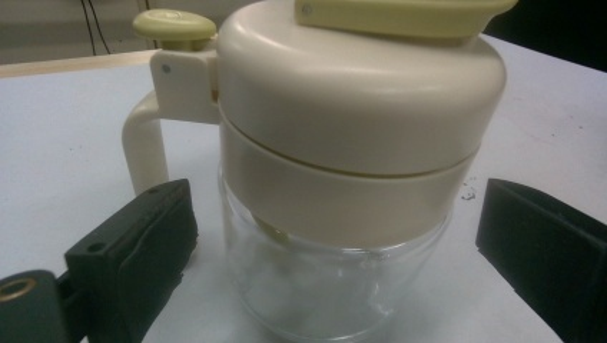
1. Out of the yellow-green button at <173, 26> and the cream loop handle at <142, 146>, which is closer in?
the yellow-green button
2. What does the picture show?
A see-through container with a cream lid and handle sits on a light table between two gripper fingers.
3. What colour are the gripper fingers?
Dark grey or black
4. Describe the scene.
A clear container with a cream plastic top and a side handle stands on a pale tabletop. Yellow-green parts sit on top of the lid and above the handle. Dark gripper fingers are visible on both sides of the container.
5. Of the surface at <78, 60> and the surface at <32, 22>, which lies nearer to the camera?
the surface at <78, 60>
